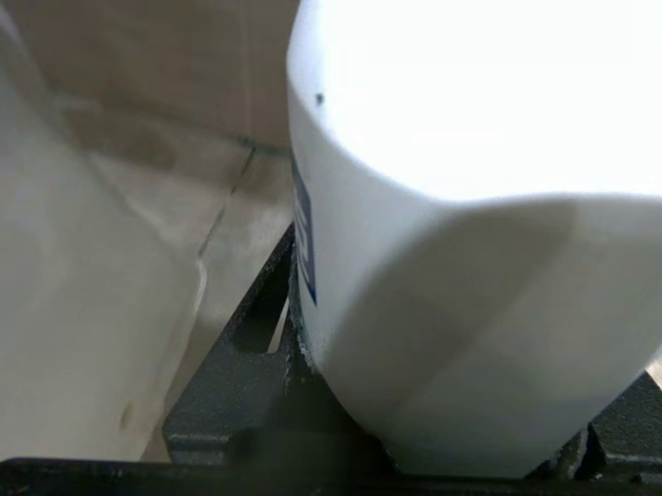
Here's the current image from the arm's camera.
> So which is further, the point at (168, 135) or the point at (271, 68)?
point at (168, 135)
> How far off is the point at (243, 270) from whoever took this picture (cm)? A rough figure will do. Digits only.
41
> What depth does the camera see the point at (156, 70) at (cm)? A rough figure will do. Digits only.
45
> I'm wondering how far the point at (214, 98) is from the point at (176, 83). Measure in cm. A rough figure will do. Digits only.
4
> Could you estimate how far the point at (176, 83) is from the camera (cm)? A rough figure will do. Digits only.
45
